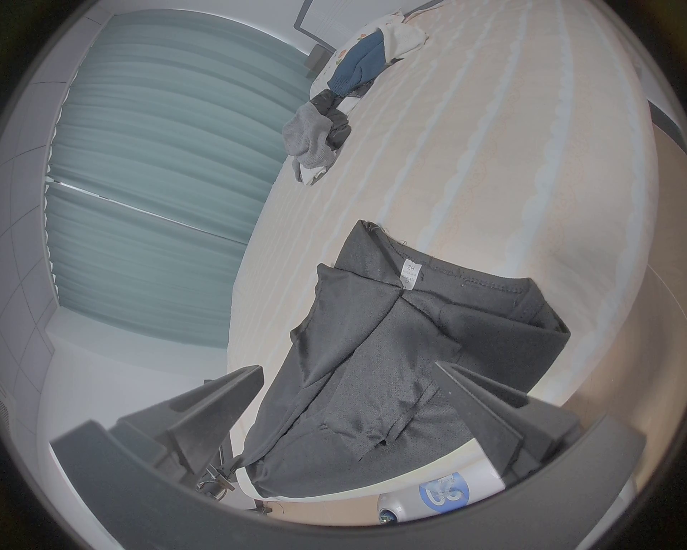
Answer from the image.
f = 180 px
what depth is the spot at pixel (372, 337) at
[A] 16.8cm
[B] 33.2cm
A
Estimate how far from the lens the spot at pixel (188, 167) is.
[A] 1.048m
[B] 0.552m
A
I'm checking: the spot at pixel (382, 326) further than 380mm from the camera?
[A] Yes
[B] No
B
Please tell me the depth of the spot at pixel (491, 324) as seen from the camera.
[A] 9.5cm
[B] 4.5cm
A
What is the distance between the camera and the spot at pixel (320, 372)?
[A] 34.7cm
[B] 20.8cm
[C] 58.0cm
B
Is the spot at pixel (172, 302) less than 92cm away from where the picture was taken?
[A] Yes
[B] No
B
